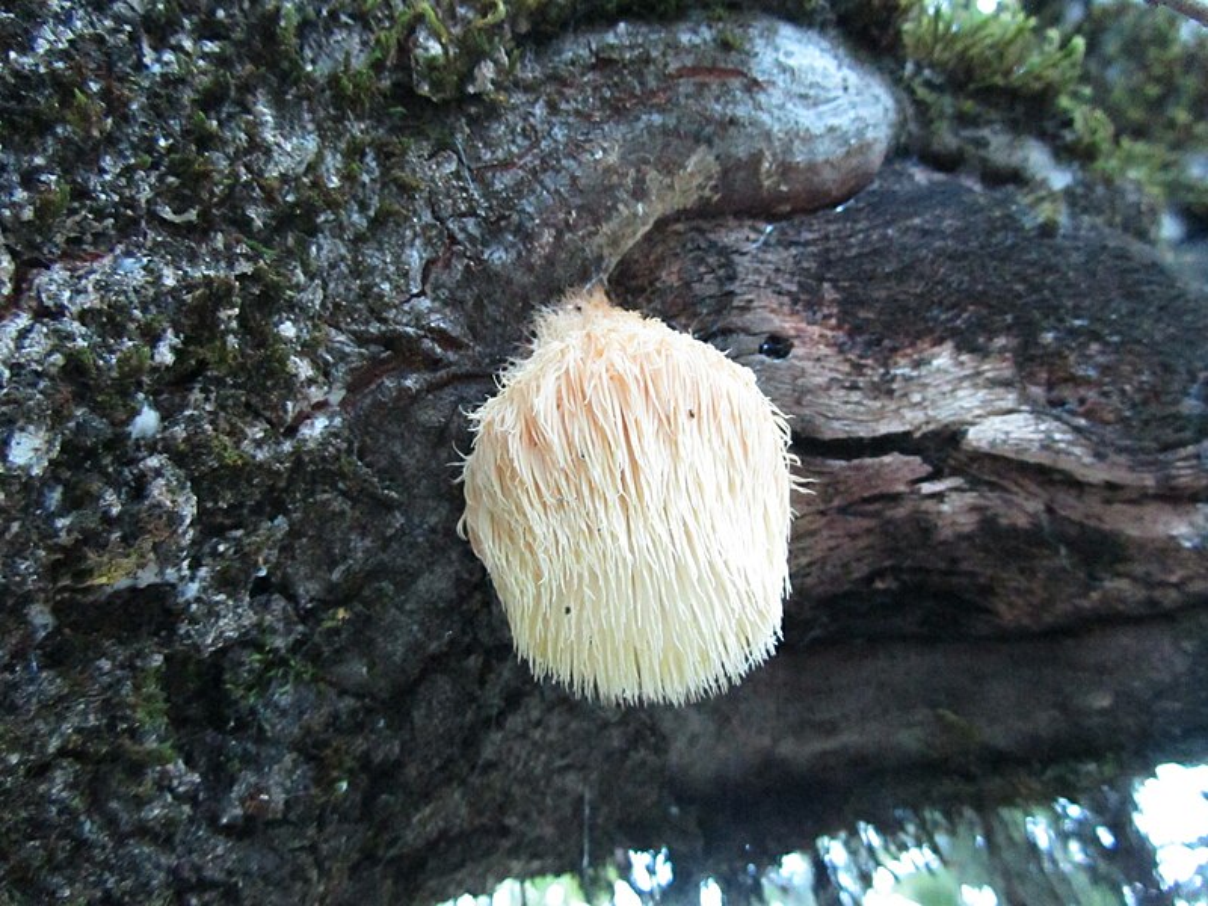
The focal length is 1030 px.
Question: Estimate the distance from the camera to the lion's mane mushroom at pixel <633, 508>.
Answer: 38.2 cm

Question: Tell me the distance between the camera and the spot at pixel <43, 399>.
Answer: 31.0 cm

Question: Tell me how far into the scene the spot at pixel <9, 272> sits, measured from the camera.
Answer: 30.7 cm

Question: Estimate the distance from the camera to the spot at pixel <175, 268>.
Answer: 33.7 cm

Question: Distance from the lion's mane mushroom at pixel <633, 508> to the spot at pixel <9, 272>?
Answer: 21.7 cm

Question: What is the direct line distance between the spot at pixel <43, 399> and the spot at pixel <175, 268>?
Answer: 6.0 cm

